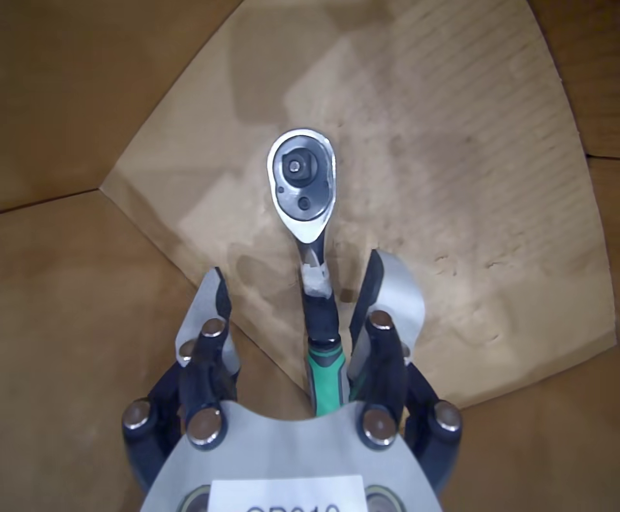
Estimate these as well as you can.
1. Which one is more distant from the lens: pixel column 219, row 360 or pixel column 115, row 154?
Seen from the camera, of pixel column 219, row 360 and pixel column 115, row 154 the further one is pixel column 115, row 154.
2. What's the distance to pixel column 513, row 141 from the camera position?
Pixel column 513, row 141 has a depth from the camera of 9.9 centimeters.
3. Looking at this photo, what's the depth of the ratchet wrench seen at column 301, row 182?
The camera is separated from the ratchet wrench seen at column 301, row 182 by 10.1 centimeters.
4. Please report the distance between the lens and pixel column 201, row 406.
Seen from the camera, pixel column 201, row 406 lies at a depth of 6.3 centimeters.
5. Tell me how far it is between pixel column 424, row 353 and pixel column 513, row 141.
Between pixel column 424, row 353 and pixel column 513, row 141, the distance is 13.5 centimeters.
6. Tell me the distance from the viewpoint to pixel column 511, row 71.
The camera is separated from pixel column 511, row 71 by 8.8 centimeters.
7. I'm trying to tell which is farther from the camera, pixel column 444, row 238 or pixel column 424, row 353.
Of pixel column 444, row 238 and pixel column 424, row 353, the camera is farther from pixel column 424, row 353.
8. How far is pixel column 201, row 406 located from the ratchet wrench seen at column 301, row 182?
From pixel column 201, row 406 to the ratchet wrench seen at column 301, row 182 it is 8.6 centimeters.
